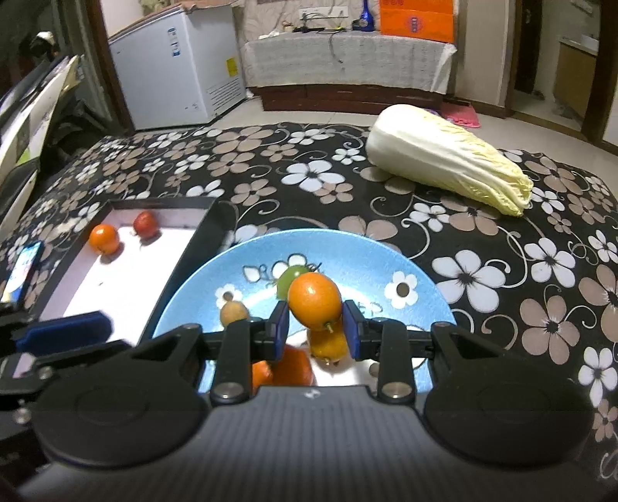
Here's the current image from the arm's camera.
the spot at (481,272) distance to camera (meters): 0.23
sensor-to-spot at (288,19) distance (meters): 1.61
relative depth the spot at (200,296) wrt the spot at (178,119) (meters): -1.54
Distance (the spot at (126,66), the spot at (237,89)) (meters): 0.92
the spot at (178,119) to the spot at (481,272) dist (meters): 2.06
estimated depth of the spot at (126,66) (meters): 1.49
